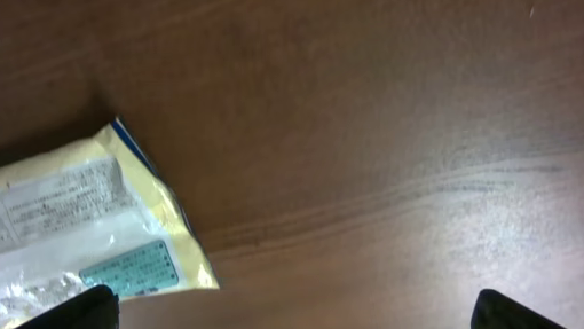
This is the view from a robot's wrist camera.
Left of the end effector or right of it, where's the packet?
left
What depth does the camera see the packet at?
approx. 24.1 centimeters
